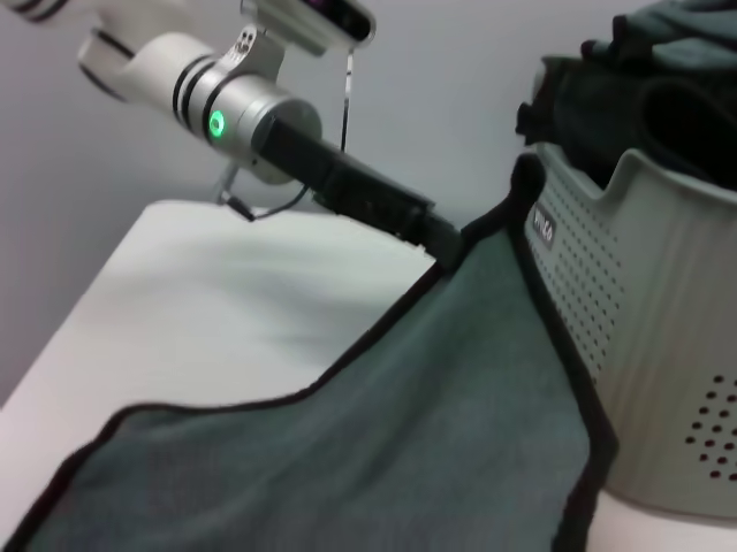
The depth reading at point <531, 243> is 0.51 m.
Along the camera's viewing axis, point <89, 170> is 0.68 m out.
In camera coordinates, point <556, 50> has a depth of 0.65 m.
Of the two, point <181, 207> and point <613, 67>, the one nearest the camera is point <613, 67>.
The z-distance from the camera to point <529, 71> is 0.66 m.
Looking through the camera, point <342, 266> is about 0.62 m away.
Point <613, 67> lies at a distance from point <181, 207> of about 0.41 m.
